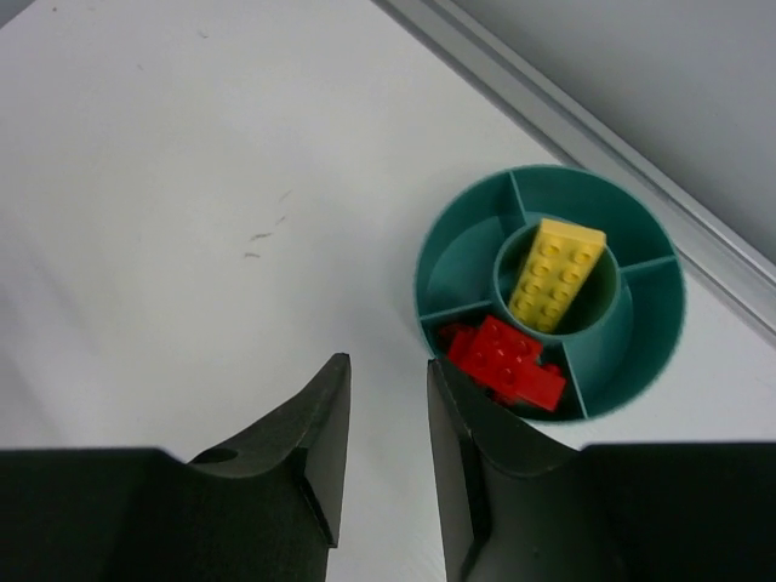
Question: With 12 o'clock as straight ahead, which is closer to the direction of the yellow lego @ (564, 254) for a viewer in front of the camera looking back at it: 9 o'clock or 3 o'clock?
Answer: 9 o'clock

Question: To centre the teal divided bowl @ (612, 342) in the next shot, should the wrist yaw right or left?
Answer: right

Question: To put the yellow lego @ (564, 254) dead centre, is aiming the camera a bit more to the left the correct fix?
Answer: no

